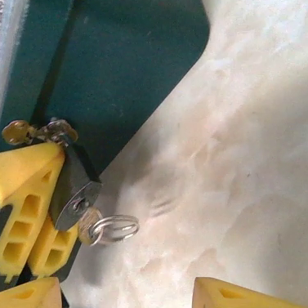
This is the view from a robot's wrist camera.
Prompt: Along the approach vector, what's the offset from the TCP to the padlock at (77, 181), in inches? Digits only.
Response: 2.3

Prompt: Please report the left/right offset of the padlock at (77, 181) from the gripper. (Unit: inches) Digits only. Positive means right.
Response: -0.8

